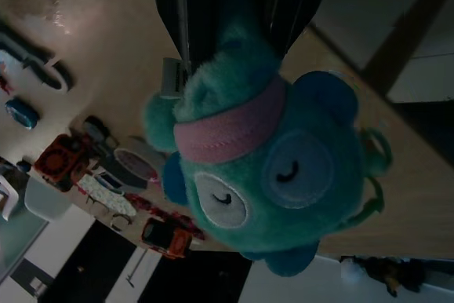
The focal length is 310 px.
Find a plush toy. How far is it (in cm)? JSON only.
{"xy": [270, 165], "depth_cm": 7.6}
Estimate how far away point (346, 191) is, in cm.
8.5
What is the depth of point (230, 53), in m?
0.072
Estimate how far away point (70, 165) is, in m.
0.569
